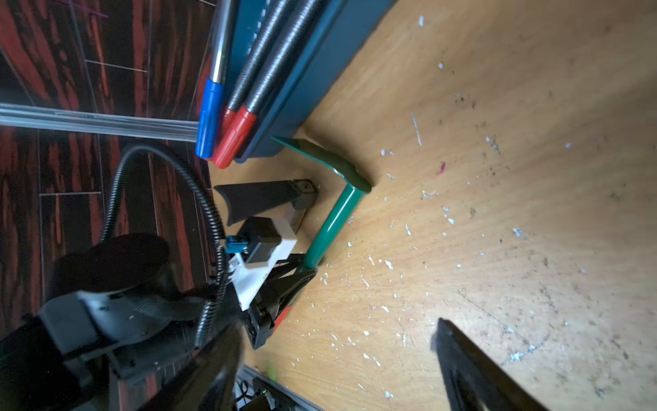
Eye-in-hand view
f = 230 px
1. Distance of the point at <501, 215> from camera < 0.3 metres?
yes
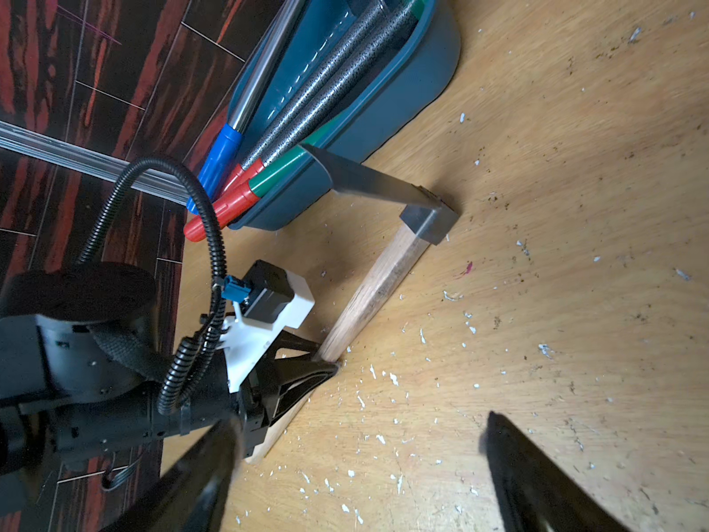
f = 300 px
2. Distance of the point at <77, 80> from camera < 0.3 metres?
no
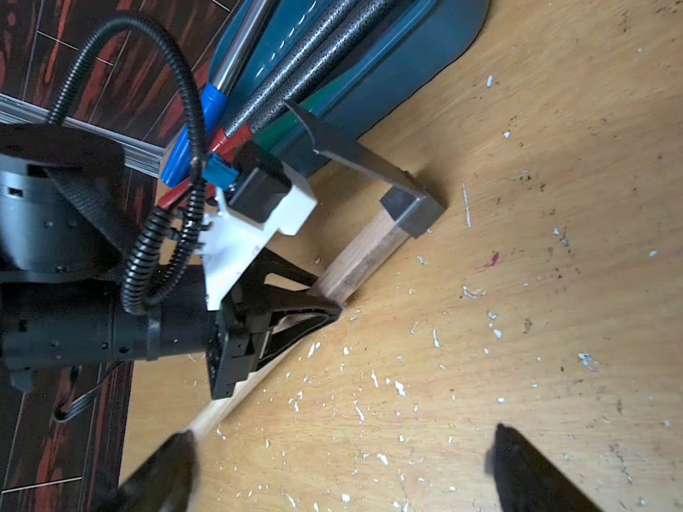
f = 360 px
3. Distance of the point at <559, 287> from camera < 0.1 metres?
no
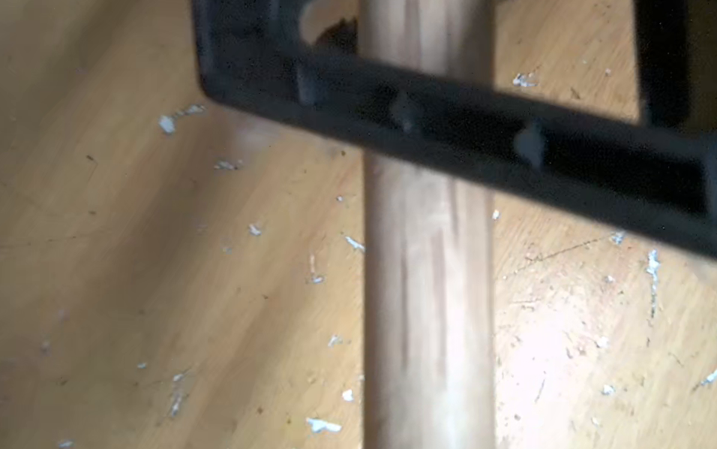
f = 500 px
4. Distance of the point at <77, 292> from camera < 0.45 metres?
yes
